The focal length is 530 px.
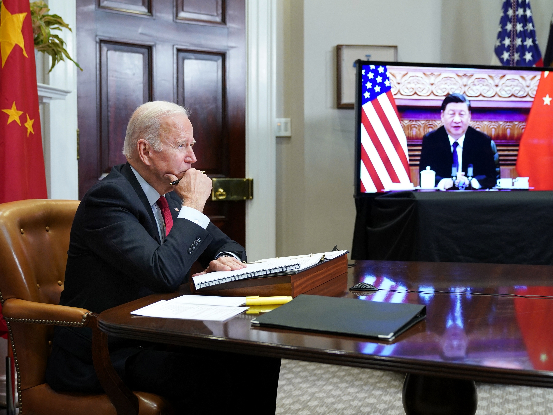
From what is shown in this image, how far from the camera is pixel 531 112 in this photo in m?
3.28

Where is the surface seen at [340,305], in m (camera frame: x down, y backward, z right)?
(0.20, -1.07, 0.13)

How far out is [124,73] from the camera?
127 inches

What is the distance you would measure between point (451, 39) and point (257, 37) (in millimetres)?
1368

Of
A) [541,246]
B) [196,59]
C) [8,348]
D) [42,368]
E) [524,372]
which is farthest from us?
[196,59]

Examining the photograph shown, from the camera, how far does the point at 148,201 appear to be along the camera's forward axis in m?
1.54

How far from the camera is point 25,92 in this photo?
219cm

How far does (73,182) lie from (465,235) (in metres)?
2.21

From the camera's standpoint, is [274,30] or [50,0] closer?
[50,0]

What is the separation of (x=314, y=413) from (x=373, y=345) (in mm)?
1616

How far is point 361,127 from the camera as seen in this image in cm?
308

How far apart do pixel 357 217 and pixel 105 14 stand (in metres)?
1.91

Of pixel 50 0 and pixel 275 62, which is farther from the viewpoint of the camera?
pixel 275 62

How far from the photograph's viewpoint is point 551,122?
3.28 metres

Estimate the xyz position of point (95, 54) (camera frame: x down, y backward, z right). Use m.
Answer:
(-0.90, -3.11, -1.07)

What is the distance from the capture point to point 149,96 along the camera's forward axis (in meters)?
3.30

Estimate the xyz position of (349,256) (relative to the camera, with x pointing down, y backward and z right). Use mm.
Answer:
(325, -3486, 479)

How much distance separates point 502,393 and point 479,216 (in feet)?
2.95

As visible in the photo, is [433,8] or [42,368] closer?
[42,368]

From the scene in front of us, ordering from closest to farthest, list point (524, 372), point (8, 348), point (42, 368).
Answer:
1. point (524, 372)
2. point (42, 368)
3. point (8, 348)

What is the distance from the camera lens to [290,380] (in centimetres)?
272

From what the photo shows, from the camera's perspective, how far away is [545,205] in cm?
280

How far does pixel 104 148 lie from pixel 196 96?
68 cm
